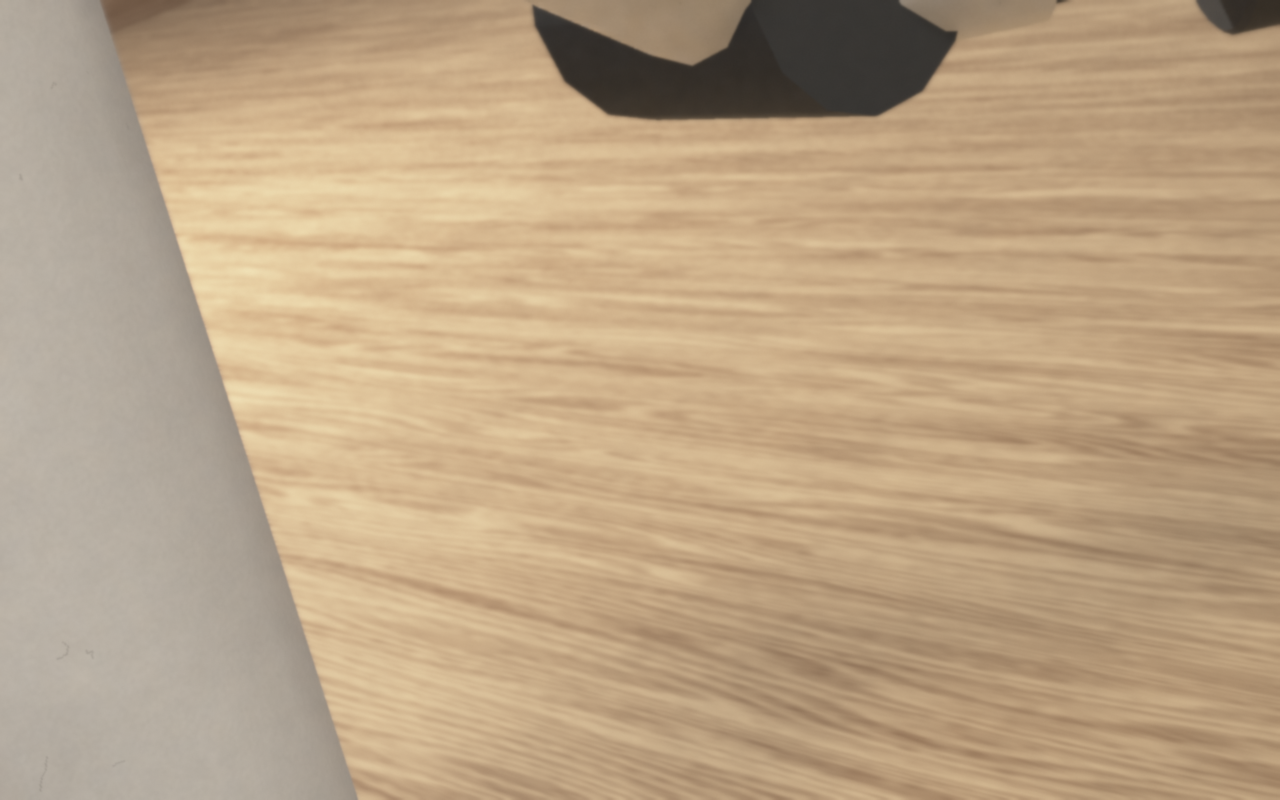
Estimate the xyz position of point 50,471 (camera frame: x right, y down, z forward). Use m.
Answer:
(-0.068, 0.008, 0.249)

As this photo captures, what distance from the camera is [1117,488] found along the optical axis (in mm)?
853

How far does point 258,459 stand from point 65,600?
949 millimetres

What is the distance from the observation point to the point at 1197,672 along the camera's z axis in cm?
70.9

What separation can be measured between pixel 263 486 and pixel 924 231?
401mm

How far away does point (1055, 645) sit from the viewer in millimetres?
752

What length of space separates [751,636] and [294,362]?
595mm

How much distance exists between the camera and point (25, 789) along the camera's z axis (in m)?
0.257

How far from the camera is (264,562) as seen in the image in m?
0.277

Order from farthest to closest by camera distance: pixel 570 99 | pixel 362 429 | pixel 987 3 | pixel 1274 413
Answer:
pixel 570 99 > pixel 362 429 > pixel 1274 413 > pixel 987 3

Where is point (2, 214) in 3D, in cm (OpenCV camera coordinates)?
(-7.2, -2.1, 24.2)

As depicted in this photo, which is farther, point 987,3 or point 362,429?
point 362,429

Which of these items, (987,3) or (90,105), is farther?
(987,3)

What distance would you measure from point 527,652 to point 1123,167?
54.6 cm

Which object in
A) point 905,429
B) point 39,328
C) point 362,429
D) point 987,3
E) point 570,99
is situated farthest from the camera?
point 570,99

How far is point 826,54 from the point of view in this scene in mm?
488

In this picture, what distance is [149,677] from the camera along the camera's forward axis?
0.849 feet

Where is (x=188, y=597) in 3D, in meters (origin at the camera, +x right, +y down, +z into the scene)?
(-0.055, 0.024, 0.261)

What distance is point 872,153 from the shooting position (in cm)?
141.8

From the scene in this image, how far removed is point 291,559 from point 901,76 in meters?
0.598

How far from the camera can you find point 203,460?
10.41 inches

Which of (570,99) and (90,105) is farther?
(570,99)

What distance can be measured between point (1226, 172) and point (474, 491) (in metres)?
0.455
